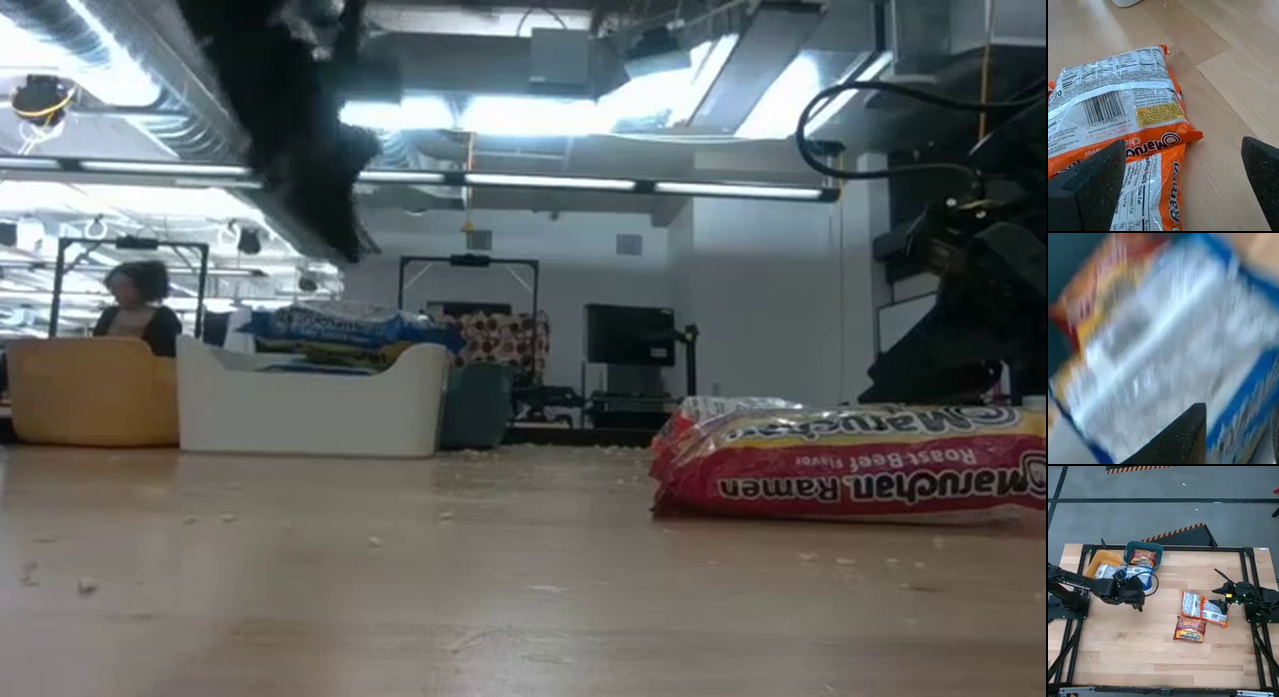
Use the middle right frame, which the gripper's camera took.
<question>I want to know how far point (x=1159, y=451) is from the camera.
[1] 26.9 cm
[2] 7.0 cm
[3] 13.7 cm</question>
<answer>2</answer>
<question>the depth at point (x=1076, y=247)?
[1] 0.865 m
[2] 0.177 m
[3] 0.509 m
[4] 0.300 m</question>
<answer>4</answer>
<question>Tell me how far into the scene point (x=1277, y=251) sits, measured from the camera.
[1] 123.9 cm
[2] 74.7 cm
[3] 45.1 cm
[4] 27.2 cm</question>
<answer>4</answer>
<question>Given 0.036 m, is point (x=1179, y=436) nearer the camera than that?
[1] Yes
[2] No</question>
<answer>2</answer>
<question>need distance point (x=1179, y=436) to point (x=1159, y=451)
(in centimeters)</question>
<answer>0.9 cm</answer>
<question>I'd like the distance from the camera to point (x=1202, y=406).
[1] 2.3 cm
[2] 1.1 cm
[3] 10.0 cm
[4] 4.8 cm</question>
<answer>3</answer>
